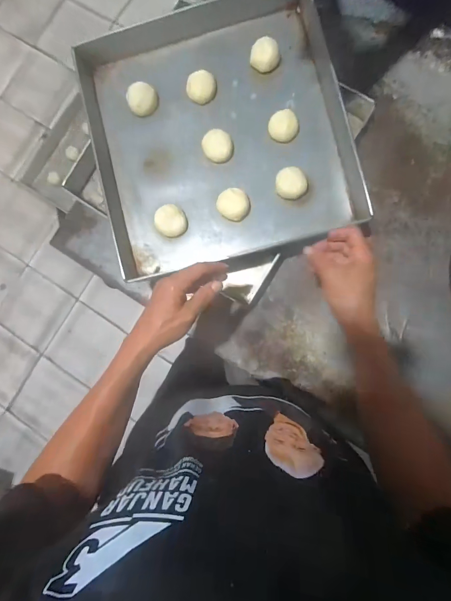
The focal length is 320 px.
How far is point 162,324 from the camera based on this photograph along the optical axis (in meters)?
0.40

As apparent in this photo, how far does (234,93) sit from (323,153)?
21.2 centimetres

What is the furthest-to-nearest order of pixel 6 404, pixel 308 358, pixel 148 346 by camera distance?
1. pixel 6 404
2. pixel 308 358
3. pixel 148 346

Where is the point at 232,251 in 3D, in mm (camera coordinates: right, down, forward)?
(13, -95, 614)

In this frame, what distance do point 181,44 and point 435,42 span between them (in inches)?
20.42

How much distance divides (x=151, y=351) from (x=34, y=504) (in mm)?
191

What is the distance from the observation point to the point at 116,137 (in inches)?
24.33

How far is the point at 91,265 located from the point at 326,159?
1.753ft

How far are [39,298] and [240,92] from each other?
1362mm

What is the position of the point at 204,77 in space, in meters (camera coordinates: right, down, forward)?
(-0.041, -0.431, 0.602)

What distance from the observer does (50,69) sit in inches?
62.82

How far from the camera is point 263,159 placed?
2.012 ft

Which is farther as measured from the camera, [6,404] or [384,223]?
[6,404]

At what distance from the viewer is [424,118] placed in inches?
24.91

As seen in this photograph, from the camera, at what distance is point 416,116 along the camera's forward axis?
0.64 m

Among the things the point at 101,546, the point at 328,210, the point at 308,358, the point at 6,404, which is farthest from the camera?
the point at 6,404

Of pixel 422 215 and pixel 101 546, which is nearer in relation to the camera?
pixel 101 546

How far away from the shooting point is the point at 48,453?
0.37m

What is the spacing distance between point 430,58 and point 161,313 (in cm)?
76.3

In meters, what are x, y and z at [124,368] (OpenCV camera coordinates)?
(-0.125, 0.084, 0.398)

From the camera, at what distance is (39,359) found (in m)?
1.54

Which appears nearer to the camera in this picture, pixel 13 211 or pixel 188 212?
pixel 188 212

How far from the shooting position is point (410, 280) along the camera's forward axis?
0.64 m
